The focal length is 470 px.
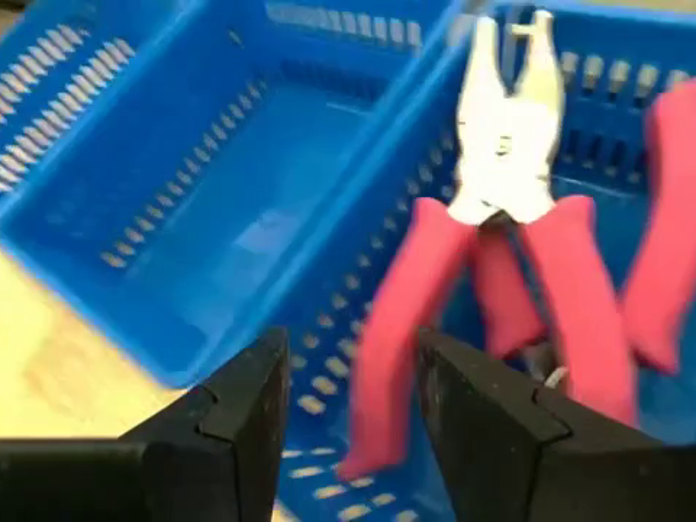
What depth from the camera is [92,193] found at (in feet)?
0.588

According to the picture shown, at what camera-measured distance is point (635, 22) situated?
133 millimetres

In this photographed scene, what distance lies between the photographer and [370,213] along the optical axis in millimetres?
135

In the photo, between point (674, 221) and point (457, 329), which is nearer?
point (674, 221)

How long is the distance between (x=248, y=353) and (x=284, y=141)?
0.504 feet

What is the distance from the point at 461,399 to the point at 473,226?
0.058 metres

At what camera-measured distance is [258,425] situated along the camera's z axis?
2.73 inches

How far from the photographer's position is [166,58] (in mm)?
189

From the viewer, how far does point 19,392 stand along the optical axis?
0.627ft

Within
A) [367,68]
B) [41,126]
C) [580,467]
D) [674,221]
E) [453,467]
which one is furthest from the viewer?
[41,126]

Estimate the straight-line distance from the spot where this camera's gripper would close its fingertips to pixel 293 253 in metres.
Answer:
0.030

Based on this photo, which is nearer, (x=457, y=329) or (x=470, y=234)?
(x=470, y=234)

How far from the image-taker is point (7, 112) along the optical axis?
23.9 cm

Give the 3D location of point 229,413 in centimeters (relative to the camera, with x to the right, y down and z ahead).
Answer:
(-1.6, 2.1, 6.3)

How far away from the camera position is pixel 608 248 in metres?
0.163

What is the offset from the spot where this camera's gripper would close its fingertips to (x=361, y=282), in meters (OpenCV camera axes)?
(0.003, -0.013, 0.034)

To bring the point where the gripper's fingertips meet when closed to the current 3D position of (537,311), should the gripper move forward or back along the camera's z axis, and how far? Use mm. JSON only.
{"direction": "forward", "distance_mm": 20}

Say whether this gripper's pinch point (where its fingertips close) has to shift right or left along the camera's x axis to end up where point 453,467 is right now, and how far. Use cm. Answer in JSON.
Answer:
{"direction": "right", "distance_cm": 1.9}

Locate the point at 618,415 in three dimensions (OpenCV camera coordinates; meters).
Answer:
(0.056, 0.032, 0.102)

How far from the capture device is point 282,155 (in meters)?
0.217

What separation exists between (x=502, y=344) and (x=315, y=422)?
0.200 feet

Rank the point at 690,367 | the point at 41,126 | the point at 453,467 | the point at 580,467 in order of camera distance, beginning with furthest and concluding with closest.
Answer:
the point at 41,126, the point at 690,367, the point at 453,467, the point at 580,467

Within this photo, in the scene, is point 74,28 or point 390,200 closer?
point 390,200

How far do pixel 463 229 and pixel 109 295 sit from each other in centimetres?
12.4

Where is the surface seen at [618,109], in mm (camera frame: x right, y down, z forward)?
(83, -47, 152)

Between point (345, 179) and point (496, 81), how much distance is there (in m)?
0.052

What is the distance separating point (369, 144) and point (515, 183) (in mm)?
41
